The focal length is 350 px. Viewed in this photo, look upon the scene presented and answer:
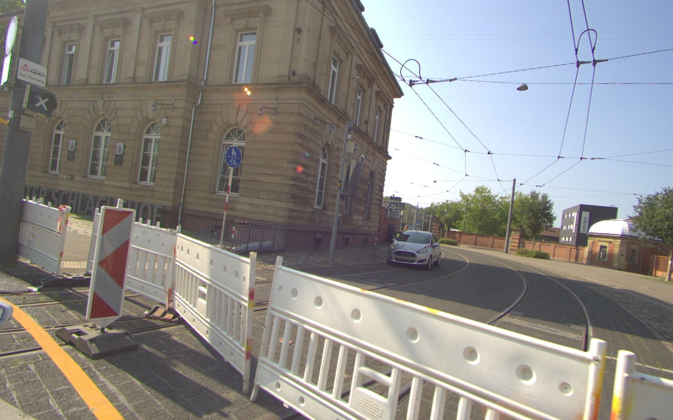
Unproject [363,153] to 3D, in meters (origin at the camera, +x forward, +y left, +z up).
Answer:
(19.18, -1.42, 3.51)

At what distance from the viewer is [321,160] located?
15209 millimetres

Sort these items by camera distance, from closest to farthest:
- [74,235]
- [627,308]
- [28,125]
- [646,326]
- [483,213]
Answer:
[646,326]
[74,235]
[627,308]
[28,125]
[483,213]

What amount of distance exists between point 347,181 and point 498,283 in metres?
6.10

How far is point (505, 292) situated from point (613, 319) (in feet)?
8.14

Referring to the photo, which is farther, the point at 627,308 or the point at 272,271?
the point at 627,308

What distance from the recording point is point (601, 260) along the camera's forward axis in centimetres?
3702

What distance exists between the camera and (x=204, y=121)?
14.4 m

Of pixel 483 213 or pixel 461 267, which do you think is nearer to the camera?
pixel 461 267

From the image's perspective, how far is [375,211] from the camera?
22622 mm

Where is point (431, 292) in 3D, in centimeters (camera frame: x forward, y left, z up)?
(834, -225, -170)

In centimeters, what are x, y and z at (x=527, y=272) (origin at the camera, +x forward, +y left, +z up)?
(1794, -980, -264)

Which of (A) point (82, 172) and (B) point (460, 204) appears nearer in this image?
(A) point (82, 172)

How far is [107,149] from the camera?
16344 millimetres

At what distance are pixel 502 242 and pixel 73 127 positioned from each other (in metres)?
49.9

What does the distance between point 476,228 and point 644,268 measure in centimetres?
2422

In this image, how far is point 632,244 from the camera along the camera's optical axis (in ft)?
116

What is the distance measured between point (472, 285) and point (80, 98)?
63.2ft

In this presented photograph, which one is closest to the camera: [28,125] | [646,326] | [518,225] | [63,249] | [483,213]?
[63,249]

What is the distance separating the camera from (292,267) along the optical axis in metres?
9.47

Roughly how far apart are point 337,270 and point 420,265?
4488 mm

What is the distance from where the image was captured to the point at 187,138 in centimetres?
1448

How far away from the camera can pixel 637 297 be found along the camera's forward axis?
13692 mm
